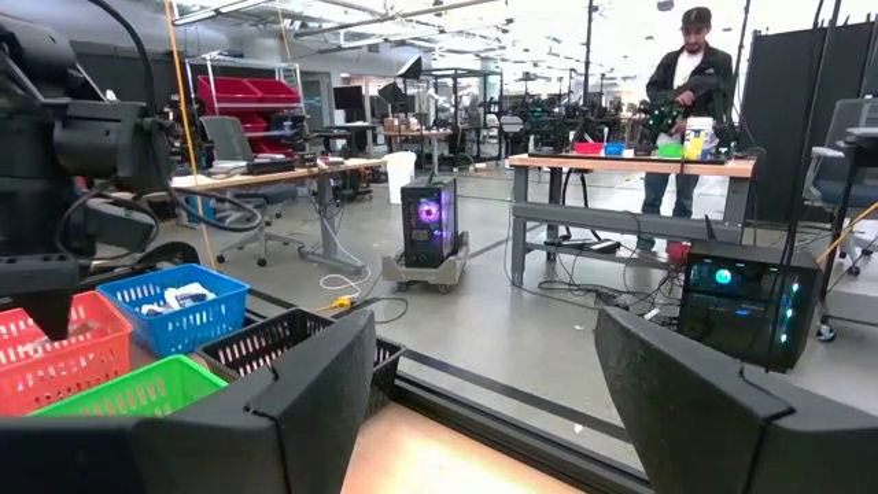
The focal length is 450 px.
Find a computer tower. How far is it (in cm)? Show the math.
Pixel: (431, 192)
Edge pixels: (428, 177), (431, 268)
Size in the image = √((431 − 428)² + (268 − 177)²) = 91 px
Physical size ≈ 52.6 cm
Distance = focal length × physical size / size in the image = 450 × 52.6 / 91 = 260.1 cm
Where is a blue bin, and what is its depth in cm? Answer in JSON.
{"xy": [174, 331], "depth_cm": 47.3}
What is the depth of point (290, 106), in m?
4.138
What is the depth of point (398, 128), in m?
4.806
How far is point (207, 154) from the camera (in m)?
3.002
